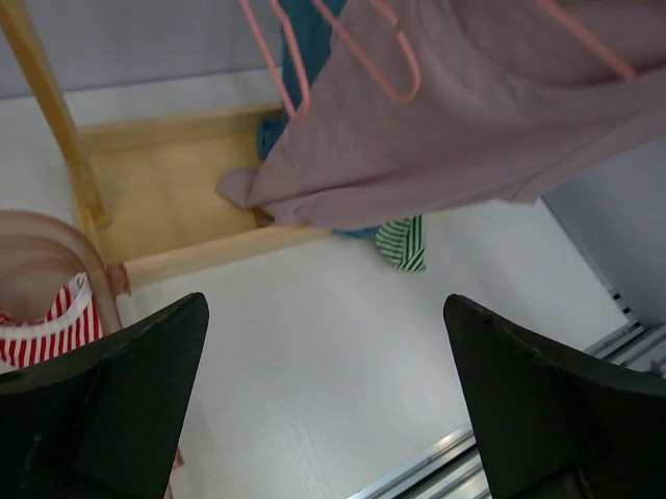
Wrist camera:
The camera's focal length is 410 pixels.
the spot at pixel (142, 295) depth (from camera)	52.7 centimetres
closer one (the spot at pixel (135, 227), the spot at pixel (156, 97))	The spot at pixel (135, 227)
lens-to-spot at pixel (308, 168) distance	49.4 centimetres
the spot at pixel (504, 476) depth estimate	10.2 centimetres
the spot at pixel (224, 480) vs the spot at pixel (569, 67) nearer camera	The spot at pixel (569, 67)
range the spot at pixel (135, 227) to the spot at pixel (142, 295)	10.1 centimetres
